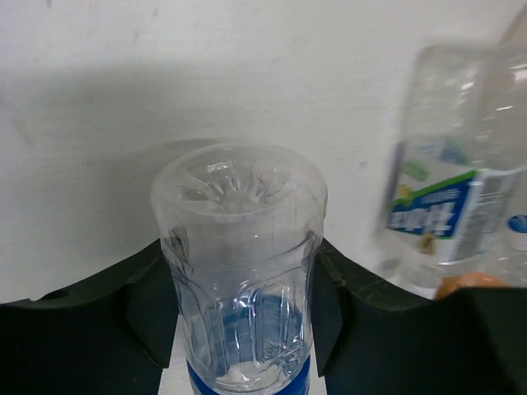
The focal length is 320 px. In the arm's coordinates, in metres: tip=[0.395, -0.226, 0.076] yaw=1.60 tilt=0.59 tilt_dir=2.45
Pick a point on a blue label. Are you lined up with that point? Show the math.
Blue label: pixel (516, 222)
Spot straight below the gripper: (214, 195)
Error right in the picture ~ 0.295 m
Error up in the picture ~ -0.077 m
Picture right, in the arm's axes = (cos(yaw), sin(yaw)) = (cos(1.60), sin(1.60)) = (-0.029, 1.000)
Picture up, in the arm's axes = (-sin(yaw), cos(yaw)) = (-1.000, -0.029)
Move = error right * picture right + error up * picture up = 0.295 * (-0.029, 1.000) + (-0.077) * (-1.000, -0.029) = (0.068, 0.297) m
Target = tip + move = (0.395, -0.226) + (0.068, 0.297) = (0.463, 0.071) m
Distance to move = sqrt(0.068**2 + 0.297**2) = 0.305 m
Lined up (within 0.02 m)? 0.305 >= 0.02, so no
